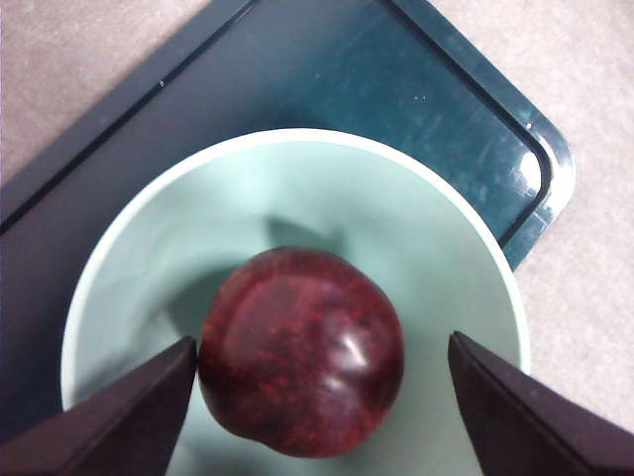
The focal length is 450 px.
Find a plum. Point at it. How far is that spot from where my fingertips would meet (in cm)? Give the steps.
Where the fingertips would meet: at (328, 346), depth ≈ 12.3 cm
Plum: at (322, 340), depth ≈ 11.1 cm
Forward = object depth − fingertip depth = 11.1 − 12.3 = -1.2 cm
Right of the fingertips ≈ -0.1 cm
Down from the fingertips ≈ -0.4 cm
Straight-line distance = √(forward² + right² + down²) = √((-1.2)² + (-0.1)² + (-0.4)²) = 1.3 cm
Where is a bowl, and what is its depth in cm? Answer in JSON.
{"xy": [446, 228], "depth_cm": 13.7}
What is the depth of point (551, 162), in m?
0.196
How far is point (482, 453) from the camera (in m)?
0.103
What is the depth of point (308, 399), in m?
0.108
